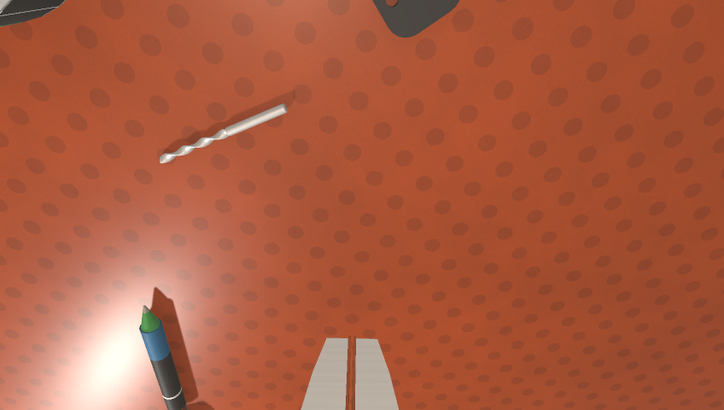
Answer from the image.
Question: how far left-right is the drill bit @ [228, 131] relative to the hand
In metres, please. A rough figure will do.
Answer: Around 0.05 metres to the left.

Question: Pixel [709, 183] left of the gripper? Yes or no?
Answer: No

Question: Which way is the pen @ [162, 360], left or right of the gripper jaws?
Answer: Left for the pen @ [162, 360].

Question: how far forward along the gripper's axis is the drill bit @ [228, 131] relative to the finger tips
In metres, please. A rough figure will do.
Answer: About 0.07 metres along the axis.

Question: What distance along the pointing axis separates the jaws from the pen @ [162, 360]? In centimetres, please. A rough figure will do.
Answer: About 6 centimetres along the axis.

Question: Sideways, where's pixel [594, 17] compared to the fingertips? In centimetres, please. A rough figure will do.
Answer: 8 centimetres to the right, more or less.

